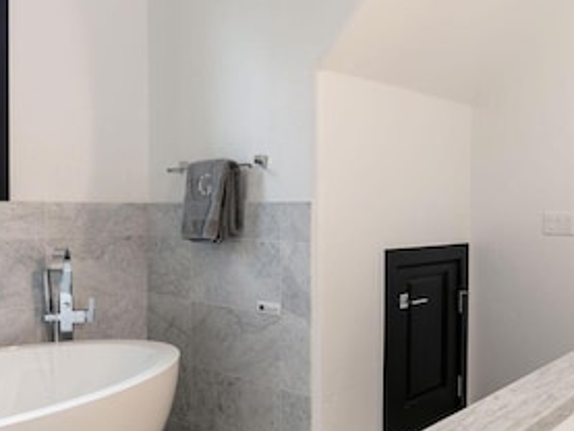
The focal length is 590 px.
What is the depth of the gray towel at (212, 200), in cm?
248.8
